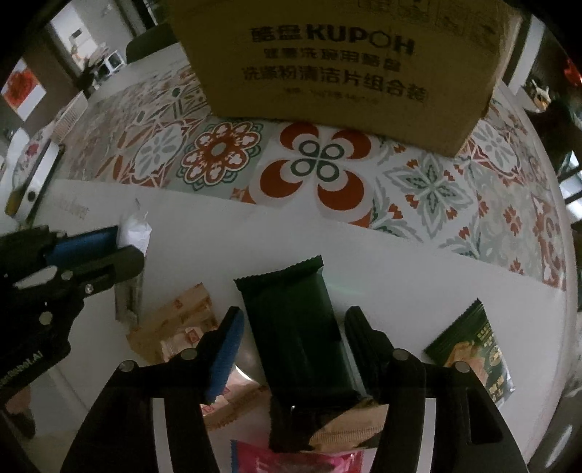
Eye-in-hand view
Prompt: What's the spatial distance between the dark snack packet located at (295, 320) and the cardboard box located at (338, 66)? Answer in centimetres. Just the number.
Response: 16.0

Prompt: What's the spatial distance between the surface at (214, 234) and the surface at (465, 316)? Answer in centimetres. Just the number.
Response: 18.0

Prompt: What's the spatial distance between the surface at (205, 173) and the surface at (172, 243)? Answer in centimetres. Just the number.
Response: 6.5

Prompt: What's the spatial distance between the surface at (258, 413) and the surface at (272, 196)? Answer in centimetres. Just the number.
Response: 14.4

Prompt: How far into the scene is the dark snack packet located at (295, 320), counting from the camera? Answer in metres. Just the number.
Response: 0.114

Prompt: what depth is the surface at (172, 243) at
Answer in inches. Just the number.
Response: 6.1

